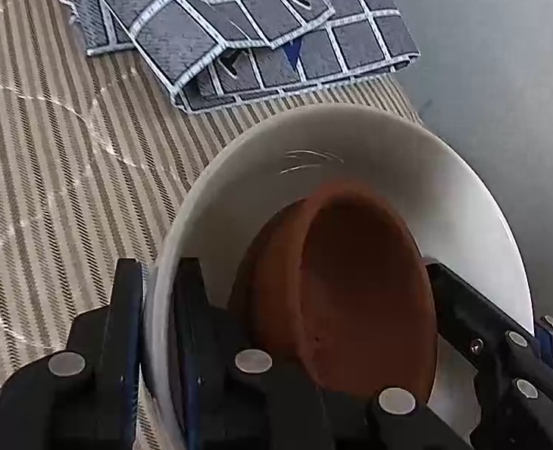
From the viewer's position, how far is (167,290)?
0.291 ft

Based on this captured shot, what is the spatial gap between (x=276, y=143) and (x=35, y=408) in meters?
0.084

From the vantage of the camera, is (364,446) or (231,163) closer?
(364,446)

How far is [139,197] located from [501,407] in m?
0.199

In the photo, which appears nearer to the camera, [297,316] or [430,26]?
[297,316]

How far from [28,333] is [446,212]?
179mm

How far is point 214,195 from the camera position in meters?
0.104

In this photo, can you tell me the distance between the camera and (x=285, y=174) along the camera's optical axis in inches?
5.04

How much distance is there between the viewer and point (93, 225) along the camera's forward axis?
0.221 meters

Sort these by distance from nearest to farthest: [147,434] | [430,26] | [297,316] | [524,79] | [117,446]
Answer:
[117,446], [297,316], [147,434], [524,79], [430,26]

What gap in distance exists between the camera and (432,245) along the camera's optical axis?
15.8 cm

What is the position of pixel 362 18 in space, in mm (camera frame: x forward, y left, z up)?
(348, -77, 161)

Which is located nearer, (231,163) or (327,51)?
(231,163)

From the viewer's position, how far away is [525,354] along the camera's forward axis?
4.57 inches

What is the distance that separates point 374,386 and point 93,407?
0.088m

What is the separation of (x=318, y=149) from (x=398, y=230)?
0.036 metres

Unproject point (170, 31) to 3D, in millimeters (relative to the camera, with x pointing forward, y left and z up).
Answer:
(227, 54, 102)

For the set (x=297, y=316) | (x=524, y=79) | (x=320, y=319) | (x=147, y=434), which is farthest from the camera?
(x=524, y=79)

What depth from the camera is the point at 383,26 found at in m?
0.350

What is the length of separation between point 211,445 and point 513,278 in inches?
4.56

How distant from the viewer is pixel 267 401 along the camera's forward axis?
0.075m

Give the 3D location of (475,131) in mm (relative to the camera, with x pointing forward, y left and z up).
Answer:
(476, -225, 92)

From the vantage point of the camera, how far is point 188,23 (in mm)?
228
